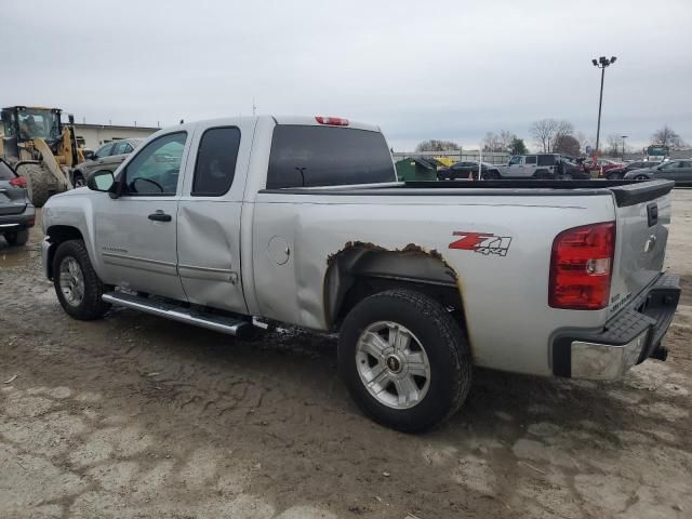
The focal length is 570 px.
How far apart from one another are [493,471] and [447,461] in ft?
0.82

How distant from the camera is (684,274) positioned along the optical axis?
24.3 ft

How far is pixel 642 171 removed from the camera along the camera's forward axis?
32875 millimetres

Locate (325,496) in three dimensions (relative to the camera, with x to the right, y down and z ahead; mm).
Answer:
(-99, 1174, 2805)

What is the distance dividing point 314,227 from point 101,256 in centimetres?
261

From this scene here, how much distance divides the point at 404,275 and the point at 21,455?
242 centimetres

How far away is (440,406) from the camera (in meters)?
3.14

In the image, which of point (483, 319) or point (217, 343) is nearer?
point (483, 319)

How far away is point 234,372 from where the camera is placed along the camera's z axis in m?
4.38

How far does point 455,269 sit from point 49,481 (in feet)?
7.84

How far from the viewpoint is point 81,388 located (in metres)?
4.11

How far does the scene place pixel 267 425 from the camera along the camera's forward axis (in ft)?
11.6

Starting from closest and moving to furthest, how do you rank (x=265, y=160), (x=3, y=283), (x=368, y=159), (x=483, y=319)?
(x=483, y=319) < (x=265, y=160) < (x=368, y=159) < (x=3, y=283)

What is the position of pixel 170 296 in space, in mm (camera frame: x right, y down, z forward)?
(-1456, 309, 4699)

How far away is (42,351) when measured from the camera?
490 centimetres

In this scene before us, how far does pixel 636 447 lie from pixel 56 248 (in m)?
5.47

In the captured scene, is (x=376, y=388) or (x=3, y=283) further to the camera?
(x=3, y=283)

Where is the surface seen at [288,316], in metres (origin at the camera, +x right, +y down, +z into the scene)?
(-0.39, 0.39, 3.85)

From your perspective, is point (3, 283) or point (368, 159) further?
point (3, 283)

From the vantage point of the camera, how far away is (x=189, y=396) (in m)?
3.97

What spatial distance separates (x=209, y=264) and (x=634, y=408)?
3067 mm

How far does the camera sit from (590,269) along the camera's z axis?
2.71 metres

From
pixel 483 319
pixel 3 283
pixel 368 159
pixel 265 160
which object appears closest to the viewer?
pixel 483 319
